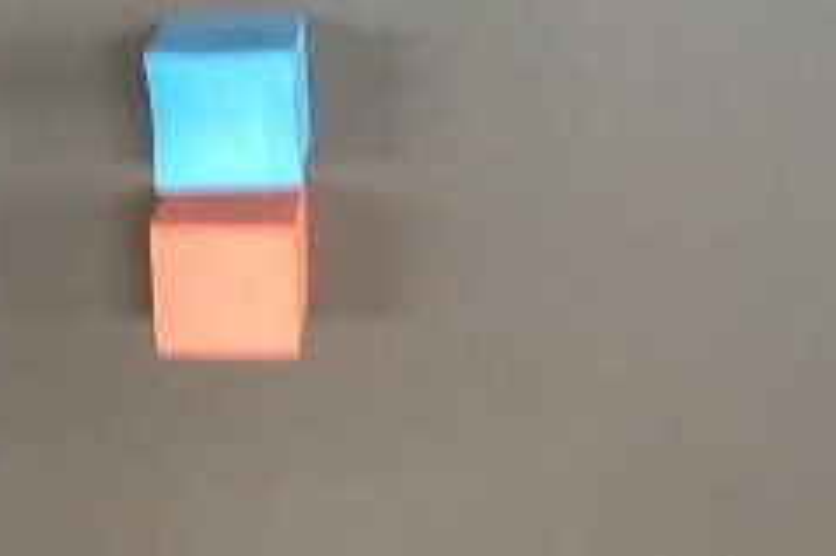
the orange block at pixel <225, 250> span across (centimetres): 6.7
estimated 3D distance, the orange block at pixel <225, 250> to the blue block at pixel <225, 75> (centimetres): 7.7
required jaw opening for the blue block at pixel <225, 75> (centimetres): 6.6
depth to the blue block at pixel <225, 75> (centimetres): 56.0
